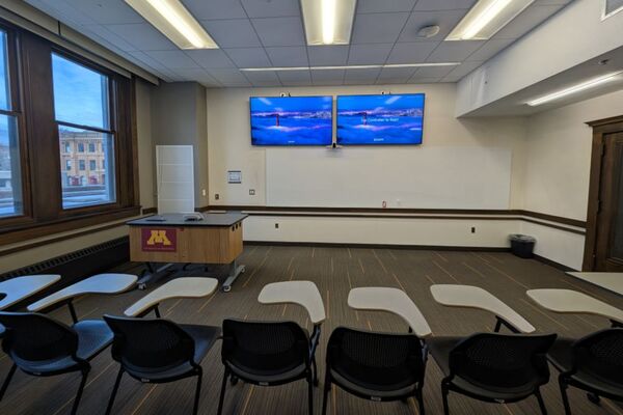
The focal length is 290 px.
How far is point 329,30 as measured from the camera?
3465mm

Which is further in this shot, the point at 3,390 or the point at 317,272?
the point at 317,272

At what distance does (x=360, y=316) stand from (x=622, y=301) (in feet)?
10.3

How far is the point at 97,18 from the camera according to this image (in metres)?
3.17

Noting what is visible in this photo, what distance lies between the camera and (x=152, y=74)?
498cm

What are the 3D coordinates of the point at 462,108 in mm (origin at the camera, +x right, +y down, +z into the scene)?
(2649, -1739, 5102)

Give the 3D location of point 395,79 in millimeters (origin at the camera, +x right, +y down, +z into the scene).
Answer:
(1470, -2255, 5117)

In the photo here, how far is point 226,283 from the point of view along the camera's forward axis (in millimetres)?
3768

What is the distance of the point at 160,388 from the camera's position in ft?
6.70

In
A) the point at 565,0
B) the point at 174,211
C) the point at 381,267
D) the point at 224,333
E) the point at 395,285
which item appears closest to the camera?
the point at 224,333

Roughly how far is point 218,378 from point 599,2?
4.39m

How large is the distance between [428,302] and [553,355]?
5.55ft

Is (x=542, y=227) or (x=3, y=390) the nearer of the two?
(x=3, y=390)

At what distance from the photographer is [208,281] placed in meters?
2.08

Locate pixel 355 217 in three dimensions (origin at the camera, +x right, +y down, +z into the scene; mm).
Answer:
(870, 194, 5734)

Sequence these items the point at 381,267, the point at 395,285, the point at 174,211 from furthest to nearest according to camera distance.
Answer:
the point at 174,211 > the point at 381,267 > the point at 395,285

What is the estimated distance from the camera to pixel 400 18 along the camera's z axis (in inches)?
124

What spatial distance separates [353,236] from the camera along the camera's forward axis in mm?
5781

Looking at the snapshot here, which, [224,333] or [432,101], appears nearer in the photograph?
[224,333]

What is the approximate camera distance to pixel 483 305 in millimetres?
1786

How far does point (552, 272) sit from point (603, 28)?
137 inches

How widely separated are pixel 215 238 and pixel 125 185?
7.69ft

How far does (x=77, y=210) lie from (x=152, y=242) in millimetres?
1203
